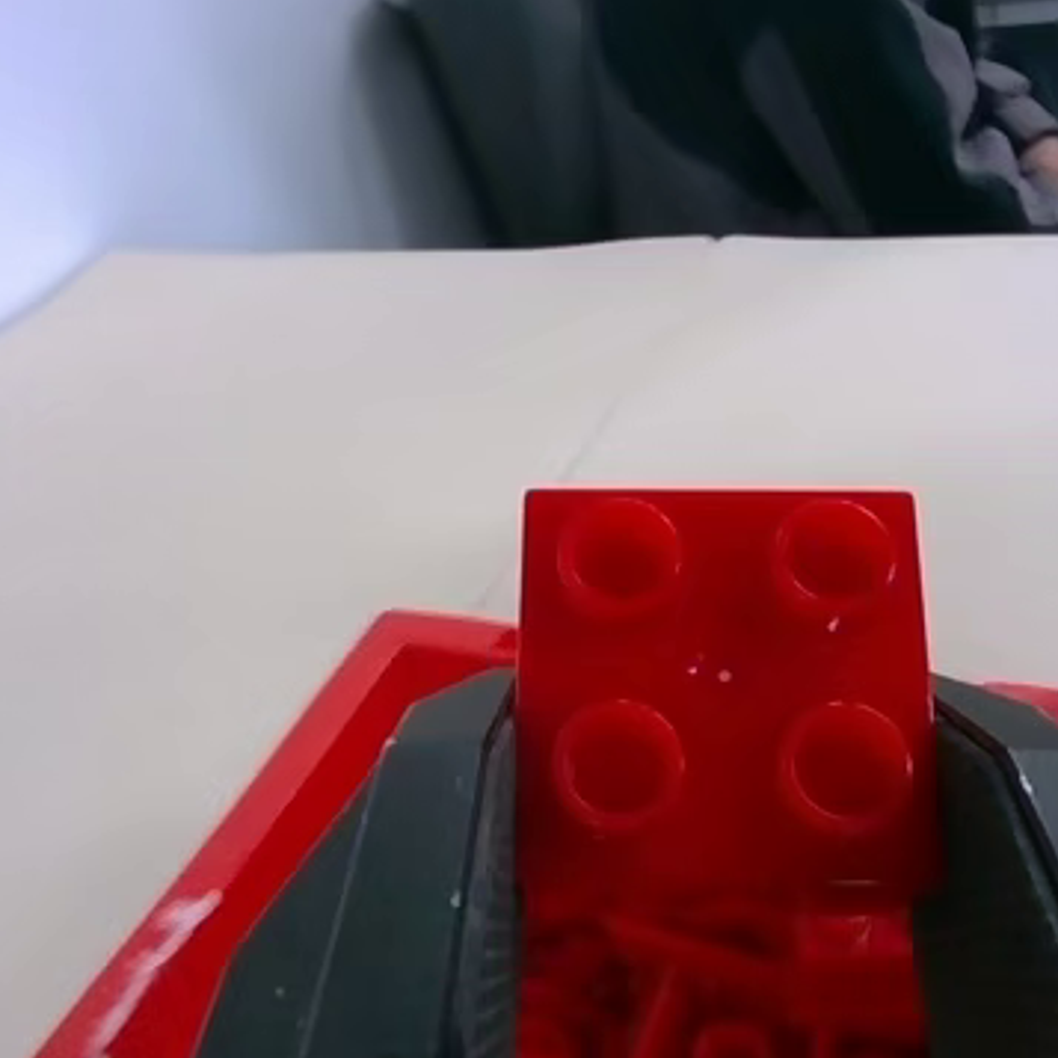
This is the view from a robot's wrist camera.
The true width of the red block at column 724, row 686 is 1.3 inches.
The camera depth at the red block at column 724, row 686 is 3.6 inches.
